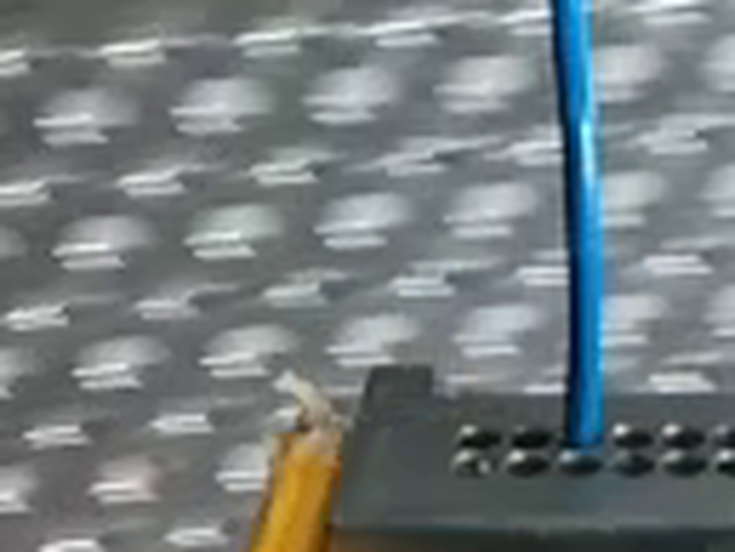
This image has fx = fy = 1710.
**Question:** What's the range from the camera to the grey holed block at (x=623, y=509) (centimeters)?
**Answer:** 11.6 centimetres

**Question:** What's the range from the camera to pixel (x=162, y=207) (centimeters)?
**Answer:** 26.9 centimetres

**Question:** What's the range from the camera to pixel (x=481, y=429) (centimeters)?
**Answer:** 12.6 centimetres

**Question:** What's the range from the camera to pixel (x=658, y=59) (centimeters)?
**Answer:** 25.4 centimetres

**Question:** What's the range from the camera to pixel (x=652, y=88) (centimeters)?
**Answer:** 25.6 centimetres

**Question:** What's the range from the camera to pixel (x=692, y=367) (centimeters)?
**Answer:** 27.1 centimetres

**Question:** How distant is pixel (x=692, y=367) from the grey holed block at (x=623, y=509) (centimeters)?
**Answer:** 15.9 centimetres

